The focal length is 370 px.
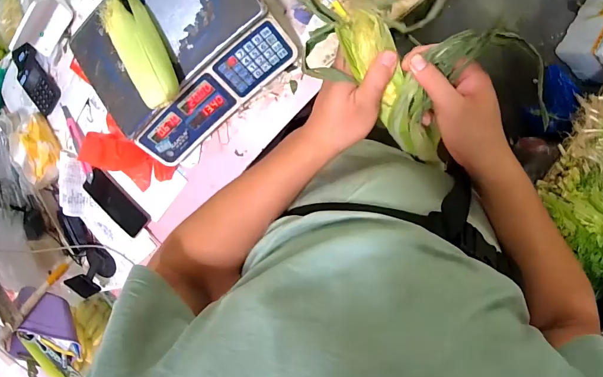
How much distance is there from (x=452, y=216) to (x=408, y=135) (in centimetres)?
11.3

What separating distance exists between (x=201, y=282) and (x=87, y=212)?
0.523 m

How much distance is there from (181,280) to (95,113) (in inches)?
19.43

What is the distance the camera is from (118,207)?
0.723m

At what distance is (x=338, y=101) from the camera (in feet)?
1.206

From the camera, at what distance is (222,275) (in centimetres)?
38.4

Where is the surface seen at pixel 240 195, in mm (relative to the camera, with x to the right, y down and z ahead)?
(-68, 8, 399)

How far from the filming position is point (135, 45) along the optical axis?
0.490m

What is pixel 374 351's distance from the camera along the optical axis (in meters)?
0.206

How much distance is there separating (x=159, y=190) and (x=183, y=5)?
0.363 m

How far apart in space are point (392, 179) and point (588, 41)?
1.395m

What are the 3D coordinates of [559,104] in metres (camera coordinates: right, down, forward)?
(1.110, -0.348, 1.264)

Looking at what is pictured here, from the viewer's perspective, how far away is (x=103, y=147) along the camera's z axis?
2.034 ft

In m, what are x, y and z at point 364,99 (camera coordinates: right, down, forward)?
(0.062, -0.088, 0.351)

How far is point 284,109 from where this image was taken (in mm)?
667

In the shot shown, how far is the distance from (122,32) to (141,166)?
281 mm

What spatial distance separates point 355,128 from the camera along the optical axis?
1.226ft

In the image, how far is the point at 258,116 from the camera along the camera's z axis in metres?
0.674
